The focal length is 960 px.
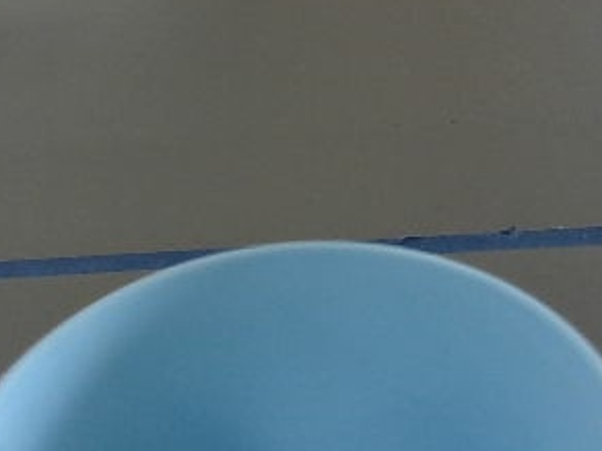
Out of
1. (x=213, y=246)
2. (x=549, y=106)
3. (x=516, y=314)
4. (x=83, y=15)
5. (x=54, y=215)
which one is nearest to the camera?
(x=516, y=314)

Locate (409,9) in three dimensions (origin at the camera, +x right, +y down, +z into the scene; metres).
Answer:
(0.054, -0.107, 0.471)

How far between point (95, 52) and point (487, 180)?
0.222m

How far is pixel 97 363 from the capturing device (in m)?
0.139

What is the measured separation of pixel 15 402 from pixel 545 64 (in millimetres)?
320

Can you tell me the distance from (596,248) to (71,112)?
22.6 centimetres

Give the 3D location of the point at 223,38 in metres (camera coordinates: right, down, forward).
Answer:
(-0.037, -0.091, 0.460)

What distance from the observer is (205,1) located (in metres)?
0.511

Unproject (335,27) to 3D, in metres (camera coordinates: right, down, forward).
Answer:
(0.016, -0.095, 0.457)

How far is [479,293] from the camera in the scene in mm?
140

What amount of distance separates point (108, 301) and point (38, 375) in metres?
0.014

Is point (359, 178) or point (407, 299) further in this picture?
point (359, 178)

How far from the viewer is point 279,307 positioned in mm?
150

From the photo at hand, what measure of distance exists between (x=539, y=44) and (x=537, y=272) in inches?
6.88

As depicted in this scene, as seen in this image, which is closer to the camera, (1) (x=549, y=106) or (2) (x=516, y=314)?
(2) (x=516, y=314)

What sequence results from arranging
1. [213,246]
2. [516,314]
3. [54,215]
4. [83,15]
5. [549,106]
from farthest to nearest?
[83,15], [549,106], [54,215], [213,246], [516,314]

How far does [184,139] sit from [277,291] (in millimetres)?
229

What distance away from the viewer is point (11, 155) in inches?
14.60

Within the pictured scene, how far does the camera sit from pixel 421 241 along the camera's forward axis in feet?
0.969

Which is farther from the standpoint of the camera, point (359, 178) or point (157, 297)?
point (359, 178)

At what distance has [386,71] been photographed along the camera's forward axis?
1.341ft

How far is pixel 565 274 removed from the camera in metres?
0.274

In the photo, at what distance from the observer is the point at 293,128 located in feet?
1.214
